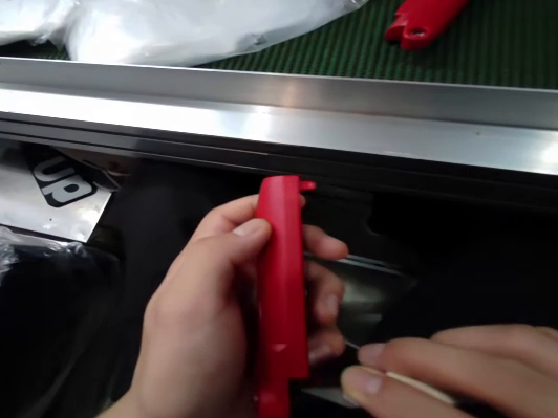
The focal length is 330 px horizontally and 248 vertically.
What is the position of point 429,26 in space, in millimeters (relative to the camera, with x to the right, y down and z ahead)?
(97, -159, 228)

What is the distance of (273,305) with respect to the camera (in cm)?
14.3

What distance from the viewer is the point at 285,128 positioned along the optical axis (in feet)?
0.74

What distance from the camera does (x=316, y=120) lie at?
0.741 feet

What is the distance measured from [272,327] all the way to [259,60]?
0.811ft

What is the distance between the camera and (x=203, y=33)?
9.58 inches

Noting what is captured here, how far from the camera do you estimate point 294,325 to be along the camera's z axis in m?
0.14

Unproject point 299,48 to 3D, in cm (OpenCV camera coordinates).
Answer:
(1.6, -16.9, 25.8)

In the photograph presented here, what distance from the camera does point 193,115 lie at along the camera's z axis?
0.768 ft

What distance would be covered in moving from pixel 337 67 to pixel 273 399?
0.27 metres

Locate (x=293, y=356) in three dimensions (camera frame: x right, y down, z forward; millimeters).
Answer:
(4, 74, 137)

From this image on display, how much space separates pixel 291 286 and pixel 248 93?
0.558 feet

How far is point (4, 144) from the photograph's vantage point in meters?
0.48

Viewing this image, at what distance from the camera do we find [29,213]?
0.46 metres

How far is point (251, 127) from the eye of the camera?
22.7 cm
